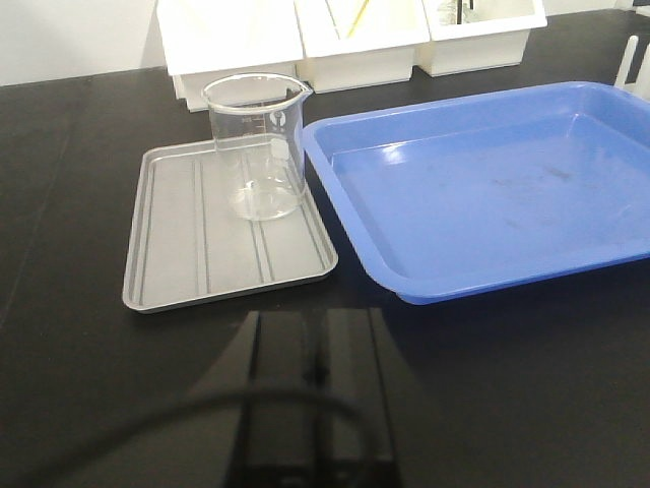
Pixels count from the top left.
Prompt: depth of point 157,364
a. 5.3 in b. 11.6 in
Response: b. 11.6 in

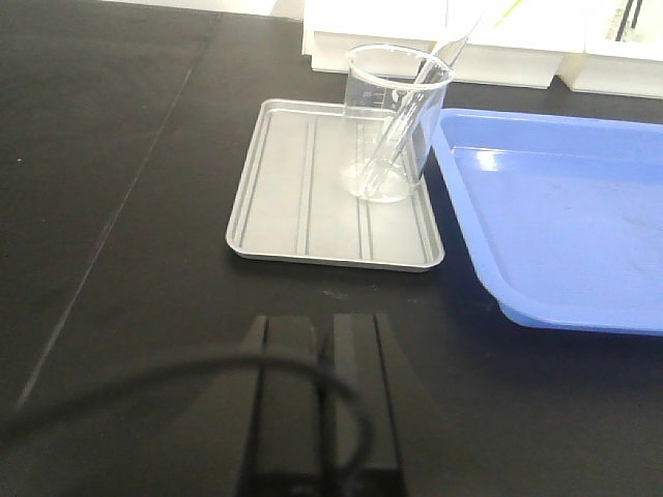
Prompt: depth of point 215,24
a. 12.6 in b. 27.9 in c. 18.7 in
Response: b. 27.9 in

